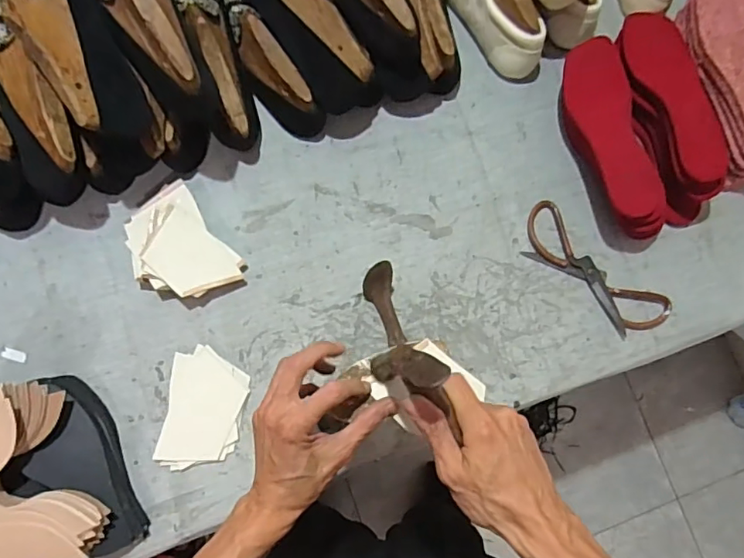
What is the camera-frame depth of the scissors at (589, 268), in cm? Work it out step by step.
Edge pixels: (527, 218), (657, 327)
Physical size parallel to the image plane ≈ 21.7 cm
Apparent size = √((657 - 527)² + (327 - 218)²) = 170 px
Focal length ≈ 540 px
Depth = focal length · physical size / apparent size = 540 · 21.7 / 170 = 68.9 cm
